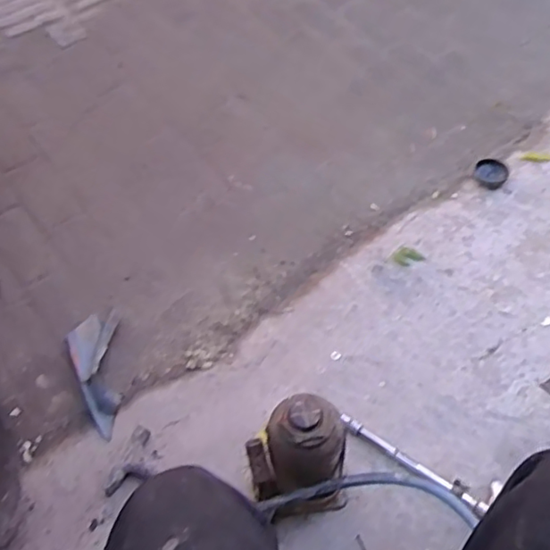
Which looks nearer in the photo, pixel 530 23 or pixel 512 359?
pixel 512 359

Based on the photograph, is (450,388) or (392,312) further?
(392,312)

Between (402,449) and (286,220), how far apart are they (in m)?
0.556

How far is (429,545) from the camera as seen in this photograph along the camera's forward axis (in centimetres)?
91.0

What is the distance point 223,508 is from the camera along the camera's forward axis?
2.115 feet

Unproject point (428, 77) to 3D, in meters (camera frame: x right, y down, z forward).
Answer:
(0.395, -0.510, 1.542)

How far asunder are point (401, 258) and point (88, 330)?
2.174 ft

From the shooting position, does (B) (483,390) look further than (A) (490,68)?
No

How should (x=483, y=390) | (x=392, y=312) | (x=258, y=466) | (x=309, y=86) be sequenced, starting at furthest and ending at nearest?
1. (x=309, y=86)
2. (x=392, y=312)
3. (x=483, y=390)
4. (x=258, y=466)

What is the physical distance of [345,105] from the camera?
1503mm

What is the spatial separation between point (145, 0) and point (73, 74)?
1.045 feet

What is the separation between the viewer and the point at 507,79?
1.551 meters

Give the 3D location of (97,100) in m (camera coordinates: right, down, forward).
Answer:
(-0.440, -0.433, 1.462)

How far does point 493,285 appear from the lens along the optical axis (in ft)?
3.971

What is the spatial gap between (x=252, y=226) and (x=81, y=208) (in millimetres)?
386

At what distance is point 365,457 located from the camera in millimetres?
1005

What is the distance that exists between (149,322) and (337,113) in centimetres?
71.6

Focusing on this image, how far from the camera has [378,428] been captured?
1.037 meters

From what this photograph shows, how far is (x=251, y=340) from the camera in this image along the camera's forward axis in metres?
1.173

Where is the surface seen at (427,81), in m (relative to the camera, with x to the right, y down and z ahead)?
(0.391, -0.496, 1.535)

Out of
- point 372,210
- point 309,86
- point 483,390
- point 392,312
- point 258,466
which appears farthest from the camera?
point 309,86

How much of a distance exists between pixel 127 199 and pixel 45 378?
0.427 meters

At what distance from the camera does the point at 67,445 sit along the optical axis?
1059 millimetres
